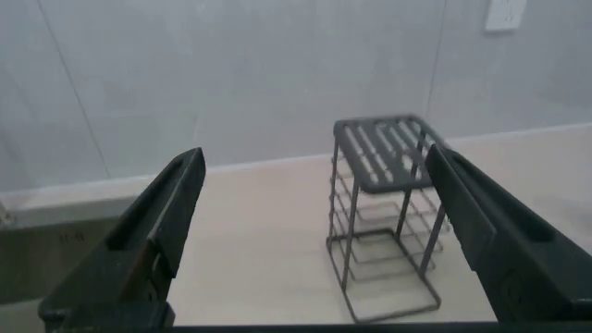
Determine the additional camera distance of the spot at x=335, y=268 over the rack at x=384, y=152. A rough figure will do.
around 13 centimetres
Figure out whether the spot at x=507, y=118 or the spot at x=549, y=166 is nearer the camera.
the spot at x=549, y=166
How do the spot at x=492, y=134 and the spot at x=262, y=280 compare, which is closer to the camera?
the spot at x=262, y=280
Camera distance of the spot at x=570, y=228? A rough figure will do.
around 53 centimetres
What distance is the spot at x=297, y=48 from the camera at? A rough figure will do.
around 65 centimetres
